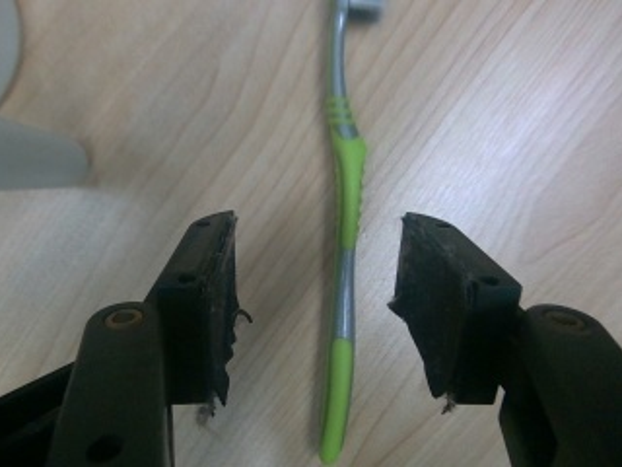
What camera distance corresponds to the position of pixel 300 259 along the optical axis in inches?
6.07

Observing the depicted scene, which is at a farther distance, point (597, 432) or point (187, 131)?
point (187, 131)

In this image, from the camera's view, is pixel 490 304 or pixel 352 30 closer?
pixel 490 304

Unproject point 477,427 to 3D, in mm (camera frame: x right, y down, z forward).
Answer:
(62, 73, 163)

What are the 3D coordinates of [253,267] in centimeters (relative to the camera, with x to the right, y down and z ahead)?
(-2.1, 1.2, 15.3)

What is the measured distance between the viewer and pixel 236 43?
0.146 meters

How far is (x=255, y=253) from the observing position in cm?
15.3

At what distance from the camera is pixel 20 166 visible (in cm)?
10.3

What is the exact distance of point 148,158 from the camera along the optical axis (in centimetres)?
14.8

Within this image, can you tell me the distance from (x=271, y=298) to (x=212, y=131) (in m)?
0.064

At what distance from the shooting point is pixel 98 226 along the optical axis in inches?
5.85

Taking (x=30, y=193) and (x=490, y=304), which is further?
(x=30, y=193)

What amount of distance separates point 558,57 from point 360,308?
112mm

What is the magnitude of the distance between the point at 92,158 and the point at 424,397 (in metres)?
0.151

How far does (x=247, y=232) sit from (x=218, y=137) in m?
0.036

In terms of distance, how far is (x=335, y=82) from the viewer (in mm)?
141

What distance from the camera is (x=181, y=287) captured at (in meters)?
0.072

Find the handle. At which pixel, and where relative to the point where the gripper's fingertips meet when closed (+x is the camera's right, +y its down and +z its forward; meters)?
[348, 292], offset (0.012, 0.013, 0.034)
